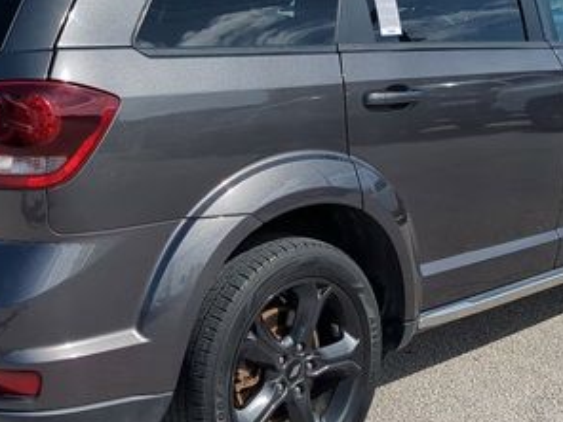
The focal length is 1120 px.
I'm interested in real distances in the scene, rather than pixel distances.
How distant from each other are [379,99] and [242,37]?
1.74ft

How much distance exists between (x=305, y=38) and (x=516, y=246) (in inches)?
50.5

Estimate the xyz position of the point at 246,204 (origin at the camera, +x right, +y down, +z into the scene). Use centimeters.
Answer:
(-10, -2, 318)

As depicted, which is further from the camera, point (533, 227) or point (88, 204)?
point (533, 227)

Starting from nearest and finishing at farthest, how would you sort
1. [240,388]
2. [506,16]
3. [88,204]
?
[88,204] → [240,388] → [506,16]

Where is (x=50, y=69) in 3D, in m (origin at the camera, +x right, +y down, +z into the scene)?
(-0.60, -0.37, 2.87)

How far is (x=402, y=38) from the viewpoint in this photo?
12.3 feet

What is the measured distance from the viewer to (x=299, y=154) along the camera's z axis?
11.0 feet

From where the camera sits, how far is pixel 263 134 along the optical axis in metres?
3.25

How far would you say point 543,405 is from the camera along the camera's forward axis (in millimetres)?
4144

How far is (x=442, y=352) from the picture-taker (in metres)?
4.67

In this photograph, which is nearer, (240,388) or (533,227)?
(240,388)

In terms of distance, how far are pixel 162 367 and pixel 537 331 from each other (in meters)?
2.35

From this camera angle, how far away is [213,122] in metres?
3.13

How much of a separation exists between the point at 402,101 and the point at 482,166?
49cm

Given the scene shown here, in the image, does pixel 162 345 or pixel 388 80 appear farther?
pixel 388 80

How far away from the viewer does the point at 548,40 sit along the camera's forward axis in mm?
4305

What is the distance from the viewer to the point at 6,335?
286 centimetres

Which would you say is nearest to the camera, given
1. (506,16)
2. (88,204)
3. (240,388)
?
(88,204)

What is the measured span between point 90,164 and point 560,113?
82.3 inches

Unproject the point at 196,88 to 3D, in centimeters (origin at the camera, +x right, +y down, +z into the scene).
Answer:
(-24, -34, 311)

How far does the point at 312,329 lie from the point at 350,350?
18 centimetres

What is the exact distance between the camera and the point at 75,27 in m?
2.94
